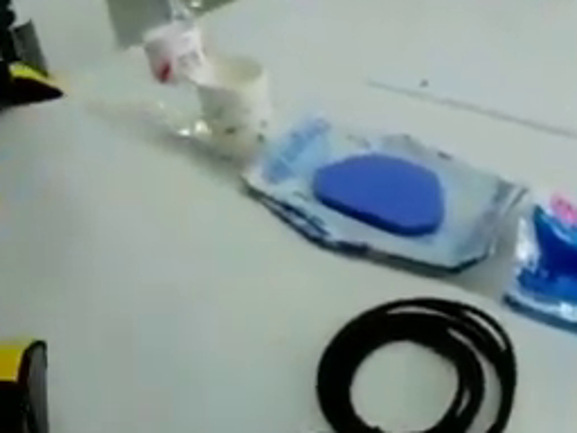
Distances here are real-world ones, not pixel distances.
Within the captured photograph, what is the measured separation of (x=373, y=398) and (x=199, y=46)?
0.36 metres

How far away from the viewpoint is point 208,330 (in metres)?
0.30

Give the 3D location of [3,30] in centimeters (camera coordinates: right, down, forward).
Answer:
(-52.7, -31.5, 70.8)

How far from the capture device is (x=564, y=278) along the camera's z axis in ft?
0.90

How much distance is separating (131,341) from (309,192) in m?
0.18

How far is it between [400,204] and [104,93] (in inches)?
18.05

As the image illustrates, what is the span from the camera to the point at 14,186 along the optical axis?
18.46 inches

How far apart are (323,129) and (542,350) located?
0.890ft

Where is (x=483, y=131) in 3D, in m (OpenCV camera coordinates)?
(0.188, -0.078, 0.428)

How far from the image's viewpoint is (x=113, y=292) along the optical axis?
338mm

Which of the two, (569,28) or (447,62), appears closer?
(447,62)

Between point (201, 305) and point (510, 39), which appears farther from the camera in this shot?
point (510, 39)

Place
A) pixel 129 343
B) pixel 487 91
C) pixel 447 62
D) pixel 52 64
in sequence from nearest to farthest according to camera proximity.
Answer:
pixel 129 343 → pixel 487 91 → pixel 447 62 → pixel 52 64

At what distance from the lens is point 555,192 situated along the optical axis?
34.8 centimetres

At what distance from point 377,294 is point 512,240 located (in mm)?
108

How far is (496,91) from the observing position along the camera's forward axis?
481mm

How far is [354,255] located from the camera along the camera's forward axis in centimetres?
33.7

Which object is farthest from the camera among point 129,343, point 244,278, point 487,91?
point 487,91

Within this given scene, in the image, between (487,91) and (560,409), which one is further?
(487,91)

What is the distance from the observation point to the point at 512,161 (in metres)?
0.39

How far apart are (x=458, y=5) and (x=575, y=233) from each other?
1.916 feet

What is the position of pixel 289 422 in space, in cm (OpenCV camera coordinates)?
(0.0, 11.5, 24.8)

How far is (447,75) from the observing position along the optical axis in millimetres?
525
